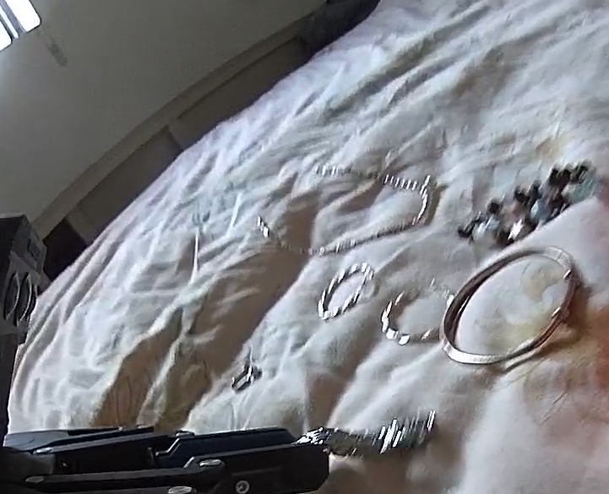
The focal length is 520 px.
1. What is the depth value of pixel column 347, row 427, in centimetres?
22.1
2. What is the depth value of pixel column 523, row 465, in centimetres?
15.6
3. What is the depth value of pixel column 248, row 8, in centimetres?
188.3
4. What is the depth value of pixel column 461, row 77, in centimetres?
46.6
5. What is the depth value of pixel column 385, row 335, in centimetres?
26.0
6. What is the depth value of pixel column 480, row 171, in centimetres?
33.5
